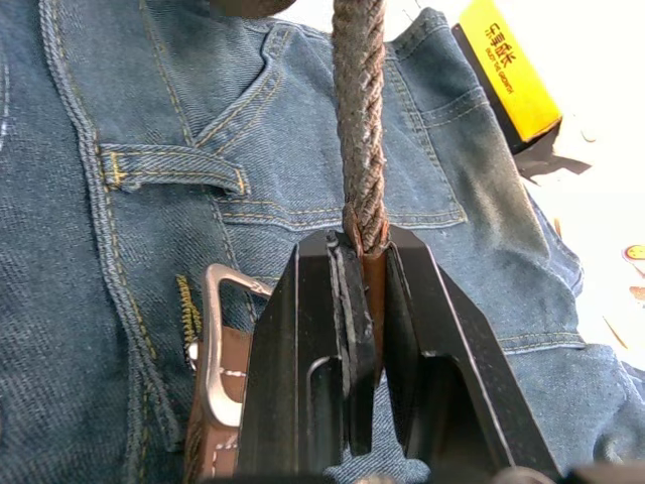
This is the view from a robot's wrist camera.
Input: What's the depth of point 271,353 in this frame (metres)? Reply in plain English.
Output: In camera coordinates, point 271,353 has a depth of 0.060 m.
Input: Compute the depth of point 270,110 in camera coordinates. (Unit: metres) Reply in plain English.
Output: Looking through the camera, point 270,110 is about 0.195 m away.
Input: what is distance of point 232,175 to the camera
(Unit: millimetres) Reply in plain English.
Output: Point 232,175 sits 154 mm from the camera.
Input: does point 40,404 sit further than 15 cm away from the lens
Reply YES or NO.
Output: NO
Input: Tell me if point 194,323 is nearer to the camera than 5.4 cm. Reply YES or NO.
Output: NO
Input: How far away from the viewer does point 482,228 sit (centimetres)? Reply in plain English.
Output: From where the picture was taken, point 482,228 is about 26.6 cm away.
